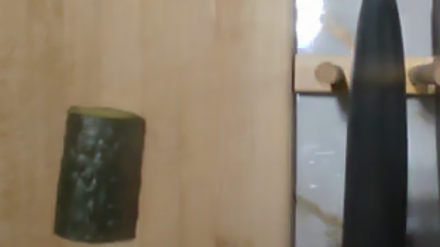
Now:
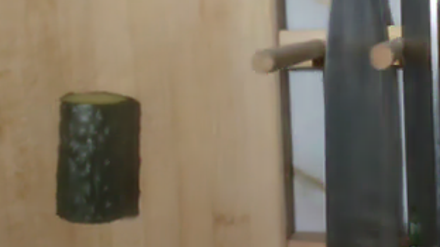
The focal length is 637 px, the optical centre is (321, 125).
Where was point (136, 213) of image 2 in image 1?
[132, 237]
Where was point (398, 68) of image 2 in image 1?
[408, 97]
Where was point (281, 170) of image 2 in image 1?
[288, 194]
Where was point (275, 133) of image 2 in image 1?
[285, 156]
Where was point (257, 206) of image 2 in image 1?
[261, 230]
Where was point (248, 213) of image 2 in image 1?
[252, 237]
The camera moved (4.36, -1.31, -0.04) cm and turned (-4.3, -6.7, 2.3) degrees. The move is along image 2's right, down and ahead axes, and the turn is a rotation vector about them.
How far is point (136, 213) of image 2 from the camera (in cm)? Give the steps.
In image 1: (132, 237)
Lens distortion: small
Without the rotation = (132, 237) rotated by (4.3, 6.7, -2.3) degrees = (216, 192)
Parallax in x = 216 - 136 = 80 px
Pixels from centre = 216 - 321 = -105 px
Depth = (focal length * move right - pixels from centre * move ahead) / parallax = (637 * 4.36 - (-105) * (-0.04)) / 80 = (2777.32 - 4.2) / 80 = 2773.12 / 80 = 34.7 cm
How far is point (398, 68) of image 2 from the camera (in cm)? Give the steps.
In image 1: (408, 97)
Lens distortion: small
Without the rotation = (408, 97) rotated by (4.3, 6.7, -2.3) degrees = (484, 42)
Parallax in x = 484 - 398 = 86 px
Pixels from centre = 484 - 321 = 163 px
Depth = (focal length * move right - pixels from centre * move ahead) / parallax = (637 * 4.36 - 163 * (-0.04)) / 86 = (2777.32 - (-6.52)) / 86 = 2783.84 / 86 = 32.4 cm
